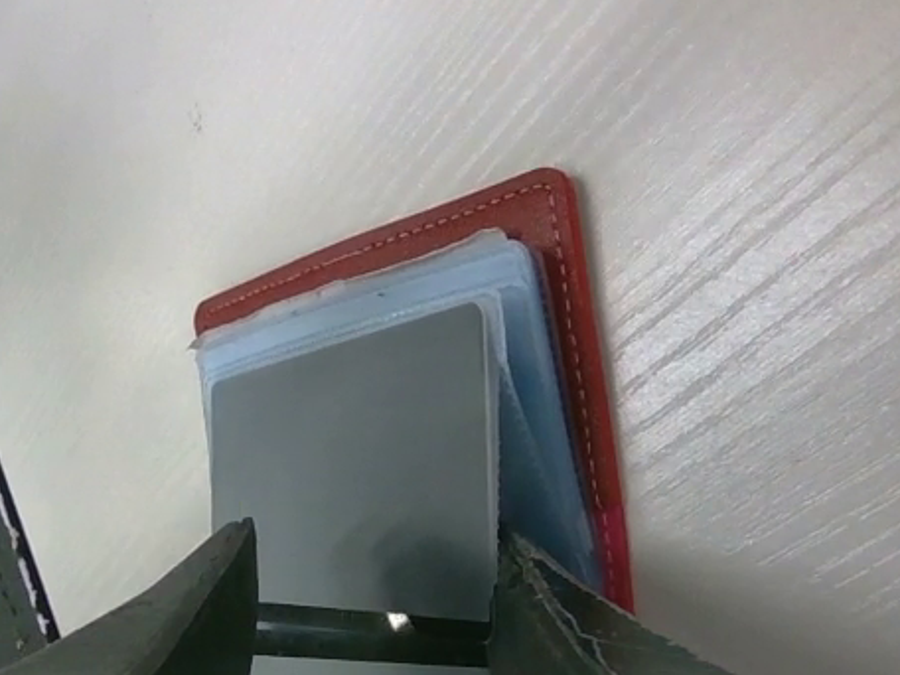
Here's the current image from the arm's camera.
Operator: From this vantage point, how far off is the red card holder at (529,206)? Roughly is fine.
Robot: 6 inches
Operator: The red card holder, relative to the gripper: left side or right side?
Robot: Right
